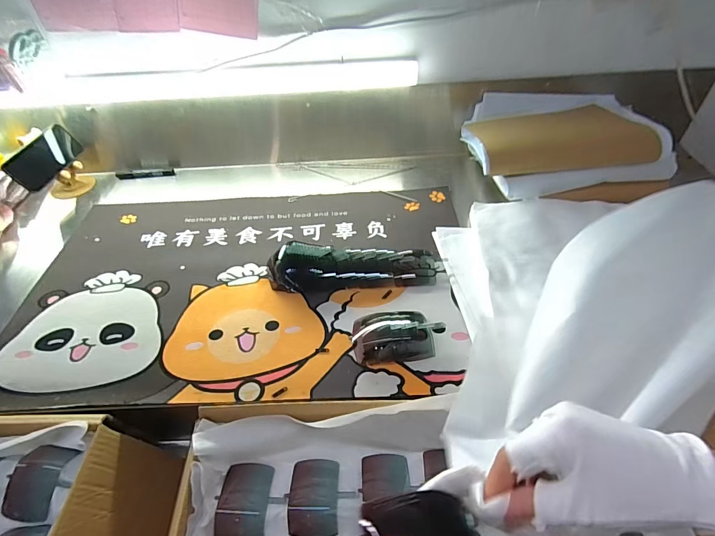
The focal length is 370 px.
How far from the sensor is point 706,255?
450 mm

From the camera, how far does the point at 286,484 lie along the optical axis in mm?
483

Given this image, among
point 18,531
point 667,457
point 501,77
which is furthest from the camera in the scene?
point 501,77

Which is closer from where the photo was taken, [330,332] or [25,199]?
[330,332]

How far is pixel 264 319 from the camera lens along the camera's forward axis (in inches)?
24.61

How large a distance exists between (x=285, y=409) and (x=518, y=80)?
2.756ft

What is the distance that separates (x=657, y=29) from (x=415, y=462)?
0.938m

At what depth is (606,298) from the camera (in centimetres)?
44.3

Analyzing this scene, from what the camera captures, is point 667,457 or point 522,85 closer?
point 667,457

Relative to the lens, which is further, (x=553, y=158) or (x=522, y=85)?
(x=522, y=85)

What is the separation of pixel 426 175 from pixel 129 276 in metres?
0.662

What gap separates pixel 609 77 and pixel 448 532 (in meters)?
0.968

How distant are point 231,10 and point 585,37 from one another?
72.5cm

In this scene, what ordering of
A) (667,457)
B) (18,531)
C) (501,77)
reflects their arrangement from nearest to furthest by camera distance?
(667,457) → (18,531) → (501,77)

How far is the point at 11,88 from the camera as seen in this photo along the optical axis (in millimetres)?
743

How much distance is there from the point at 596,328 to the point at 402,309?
0.284 m

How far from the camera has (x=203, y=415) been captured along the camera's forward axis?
498 millimetres

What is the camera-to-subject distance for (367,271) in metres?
0.675

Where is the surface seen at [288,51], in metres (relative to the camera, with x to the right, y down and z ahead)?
(-0.147, -0.459, 0.796)

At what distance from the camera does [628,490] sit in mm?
215

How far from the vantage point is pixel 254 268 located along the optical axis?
0.704 meters

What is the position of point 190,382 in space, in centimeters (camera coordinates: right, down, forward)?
(-24.5, 16.8, 54.9)

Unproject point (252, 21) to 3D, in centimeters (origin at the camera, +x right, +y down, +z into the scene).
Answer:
(-20.9, -49.1, 74.5)
